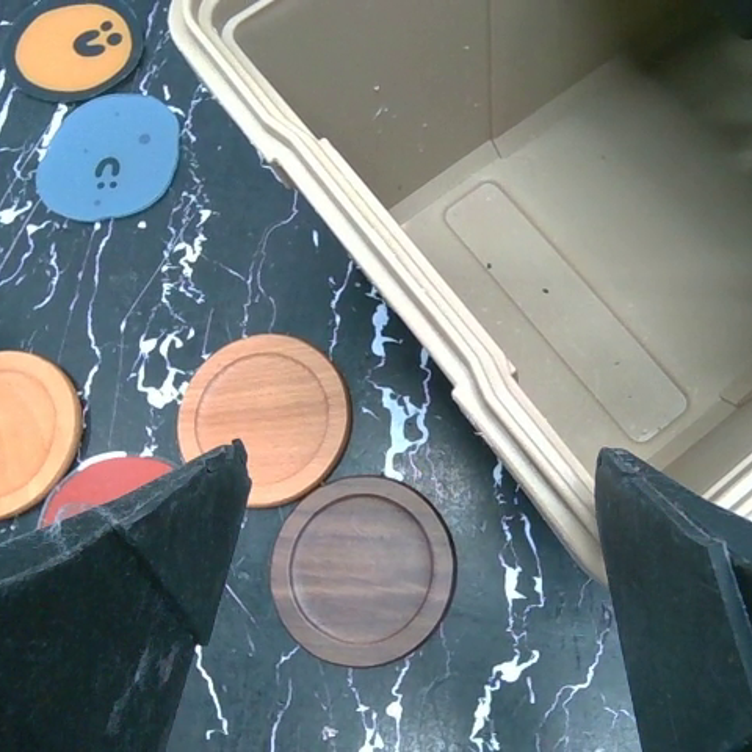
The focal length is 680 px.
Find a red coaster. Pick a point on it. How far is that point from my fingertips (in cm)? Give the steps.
Where the fingertips would meet: pixel (414, 463), depth ≈ 14.9 cm
Red coaster: pixel (115, 473), depth ≈ 34.8 cm
Forward = object depth - fingertip depth = 34.8 - 14.9 = 19.9 cm
Right of the fingertips ≈ -16.5 cm
Down from the fingertips ≈ 2.9 cm
Straight-line distance = sqrt(forward^2 + right^2 + down^2) = sqrt(19.9^2 + (-16.5)^2 + 2.9^2) = 26.0 cm
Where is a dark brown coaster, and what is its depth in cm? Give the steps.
Position in the image: (364, 547)
Edges: (363, 477), (363, 666)
Apparent size = 666 - 477 = 189 px
True size ≈ 8.8 cm
Distance from the camera = focal length * true size / apparent size = 680 * 8.8 / 189 = 31.7 cm
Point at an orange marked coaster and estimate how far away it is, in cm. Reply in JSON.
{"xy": [267, 392], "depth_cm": 35.0}
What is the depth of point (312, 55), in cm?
24.9
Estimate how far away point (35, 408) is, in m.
0.355
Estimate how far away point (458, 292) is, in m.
0.362
